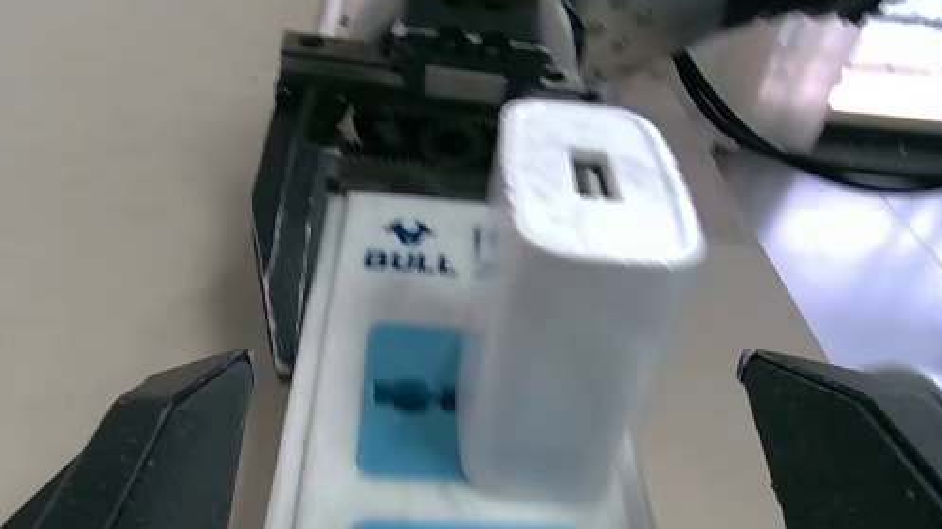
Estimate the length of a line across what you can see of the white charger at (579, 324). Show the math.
Physical span ~ 6.0 cm
Edges: (550, 505), (615, 108)
Span in pixels = sqrt((615 - 550)**2 + (505 - 108)**2) = 402 px
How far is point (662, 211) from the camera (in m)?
0.094
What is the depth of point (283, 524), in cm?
10.8
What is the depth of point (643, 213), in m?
0.093
